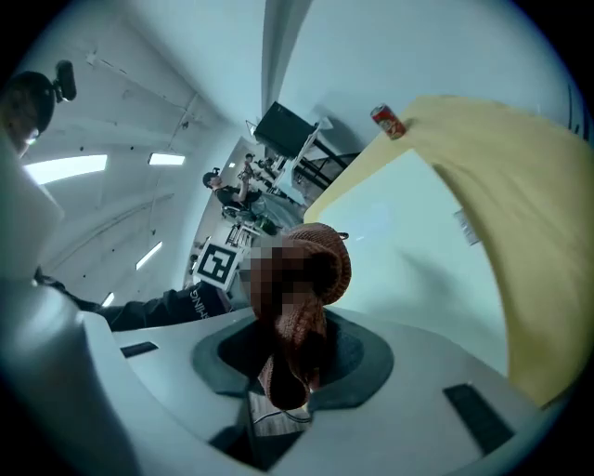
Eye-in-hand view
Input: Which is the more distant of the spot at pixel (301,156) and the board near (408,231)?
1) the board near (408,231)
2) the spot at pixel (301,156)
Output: 2) the spot at pixel (301,156)
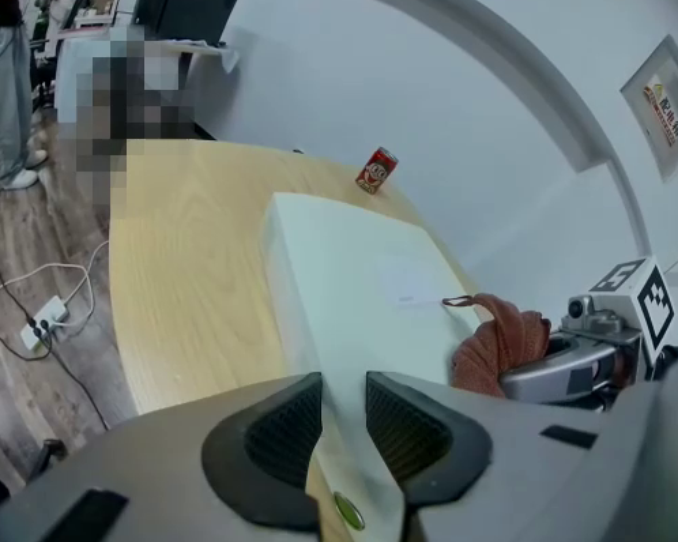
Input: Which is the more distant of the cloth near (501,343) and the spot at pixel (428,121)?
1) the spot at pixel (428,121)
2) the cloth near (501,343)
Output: 1) the spot at pixel (428,121)
